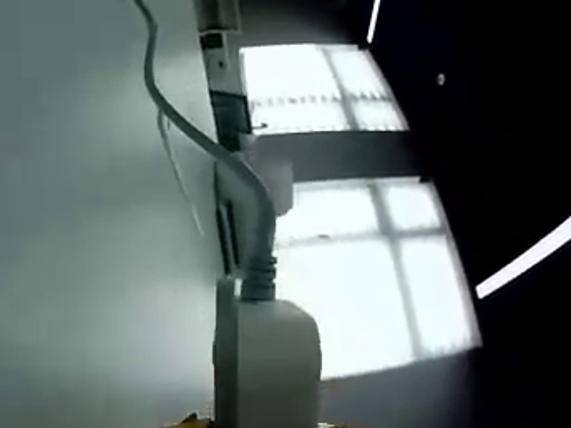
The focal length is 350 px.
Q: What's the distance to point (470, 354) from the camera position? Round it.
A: Estimated at 2.45 m.
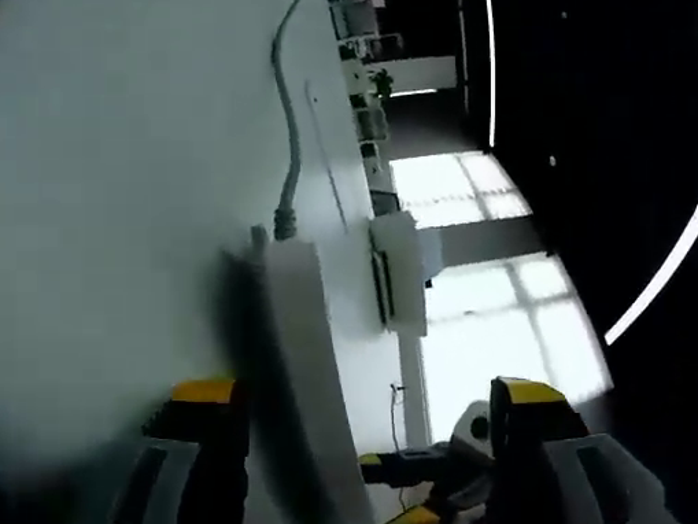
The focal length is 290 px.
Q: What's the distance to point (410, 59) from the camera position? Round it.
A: Estimated at 4.26 m.
